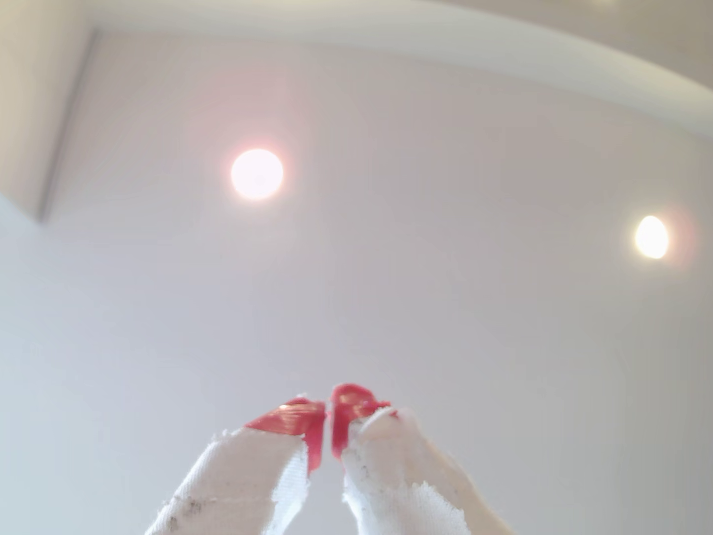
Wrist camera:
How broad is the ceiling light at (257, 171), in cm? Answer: 7 centimeters
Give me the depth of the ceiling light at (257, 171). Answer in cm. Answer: 77 centimeters
